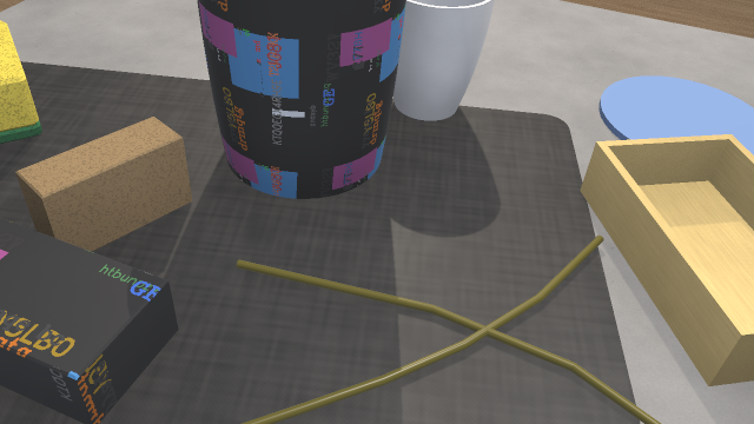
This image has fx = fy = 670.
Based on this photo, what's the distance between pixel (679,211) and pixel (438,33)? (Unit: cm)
14.9

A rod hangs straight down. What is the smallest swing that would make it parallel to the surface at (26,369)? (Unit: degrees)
0

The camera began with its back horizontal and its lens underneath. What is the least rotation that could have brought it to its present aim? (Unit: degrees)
50

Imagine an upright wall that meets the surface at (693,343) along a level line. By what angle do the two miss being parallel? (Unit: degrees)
0

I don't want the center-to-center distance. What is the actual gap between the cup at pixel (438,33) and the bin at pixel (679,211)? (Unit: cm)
8.2

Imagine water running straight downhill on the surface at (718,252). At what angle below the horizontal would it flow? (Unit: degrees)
0

